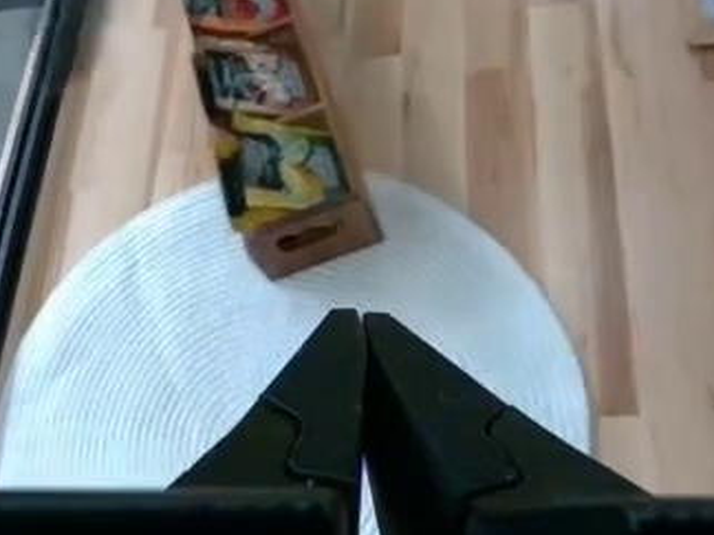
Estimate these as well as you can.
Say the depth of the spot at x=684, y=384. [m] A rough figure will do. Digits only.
0.39

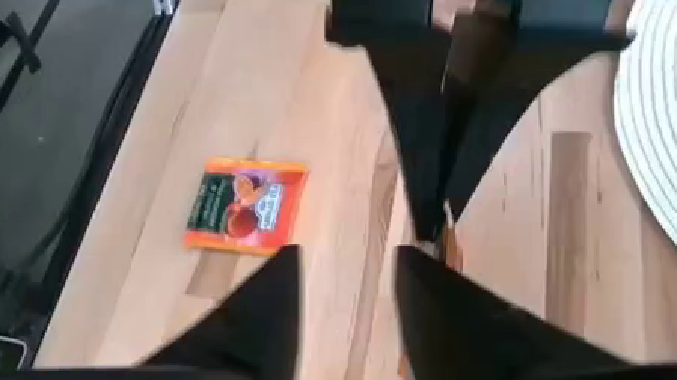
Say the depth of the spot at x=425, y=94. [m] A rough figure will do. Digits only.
0.13

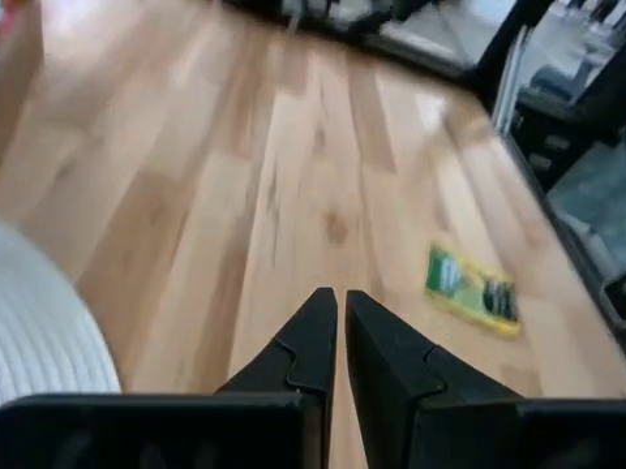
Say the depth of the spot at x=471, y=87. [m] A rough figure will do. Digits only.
0.67

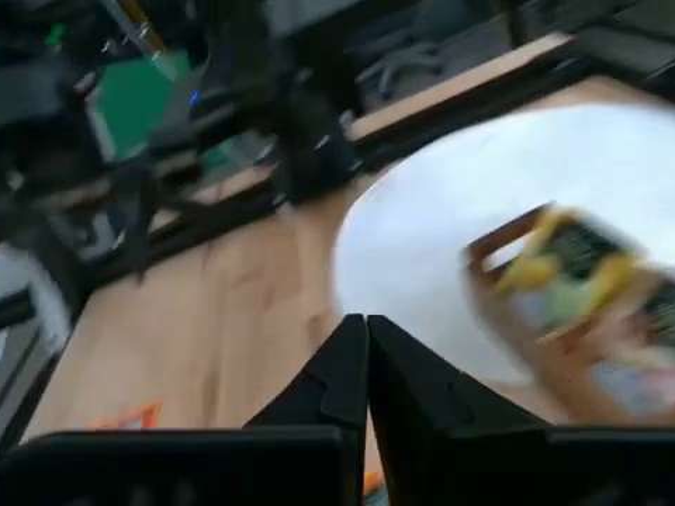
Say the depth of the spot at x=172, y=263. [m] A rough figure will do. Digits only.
0.62

